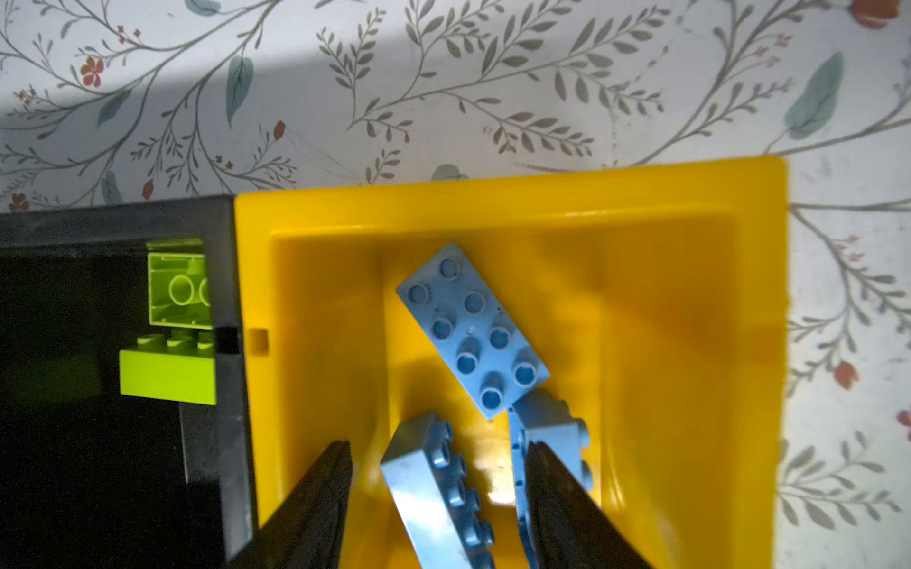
Does the blue brick at (x=482, y=346) measure less than 5.5 centimeters from side to side? Answer: yes
Which one's further back, the yellow bin or the blue brick at (x=482, y=346)? Answer: the blue brick
In the real world, how long is the blue brick at (x=482, y=346)? Answer: approximately 6.2 centimeters
